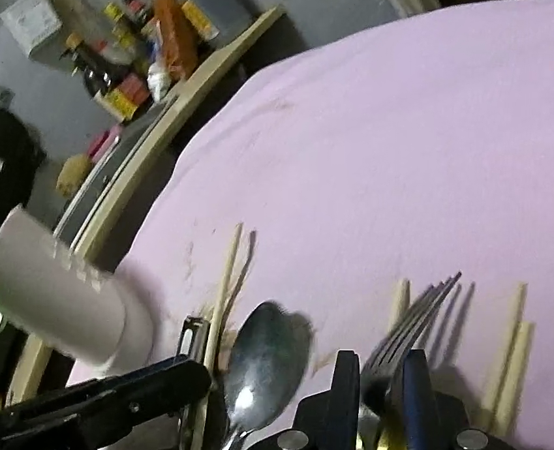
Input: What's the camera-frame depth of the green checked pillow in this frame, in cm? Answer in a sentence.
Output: This image doesn't seem to have a green checked pillow in it.
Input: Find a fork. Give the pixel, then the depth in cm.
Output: (x=411, y=323), 13.1 centimeters
